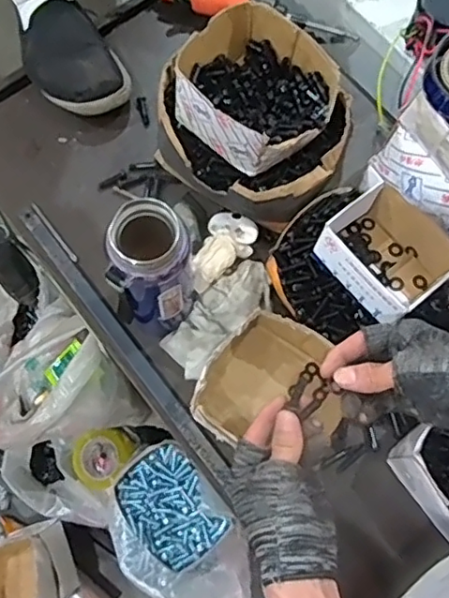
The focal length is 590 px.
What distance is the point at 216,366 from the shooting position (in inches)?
26.56

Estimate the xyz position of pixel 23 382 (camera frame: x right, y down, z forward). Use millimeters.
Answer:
(-321, 134, 927)

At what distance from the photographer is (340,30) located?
0.801 metres

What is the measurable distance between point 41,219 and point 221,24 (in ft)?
1.044

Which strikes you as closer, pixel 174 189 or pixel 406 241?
pixel 406 241

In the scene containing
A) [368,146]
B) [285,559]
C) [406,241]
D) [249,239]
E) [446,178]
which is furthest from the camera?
[368,146]

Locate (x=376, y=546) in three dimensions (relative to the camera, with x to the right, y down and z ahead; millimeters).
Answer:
(162, 266, 640)

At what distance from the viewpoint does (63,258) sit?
719 mm

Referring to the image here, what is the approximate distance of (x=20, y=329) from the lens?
1.155 metres

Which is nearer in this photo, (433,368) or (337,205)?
(433,368)

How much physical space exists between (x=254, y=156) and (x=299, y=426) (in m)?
0.311

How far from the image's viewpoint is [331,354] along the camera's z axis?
1.646ft

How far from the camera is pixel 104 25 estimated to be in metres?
0.860

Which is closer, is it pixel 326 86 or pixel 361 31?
pixel 326 86

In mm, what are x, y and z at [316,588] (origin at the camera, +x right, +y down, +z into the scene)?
(67, 214, 440)

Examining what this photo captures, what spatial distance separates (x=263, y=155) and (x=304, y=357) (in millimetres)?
233

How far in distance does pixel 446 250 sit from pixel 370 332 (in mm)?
154

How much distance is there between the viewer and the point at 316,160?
0.713m

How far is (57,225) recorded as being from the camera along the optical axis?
29.07 inches

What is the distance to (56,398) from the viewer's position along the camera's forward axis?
33.19 inches

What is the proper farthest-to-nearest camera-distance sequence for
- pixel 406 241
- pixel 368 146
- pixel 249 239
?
pixel 368 146 → pixel 249 239 → pixel 406 241

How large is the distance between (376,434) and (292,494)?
0.783ft

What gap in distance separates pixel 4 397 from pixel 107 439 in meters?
0.304
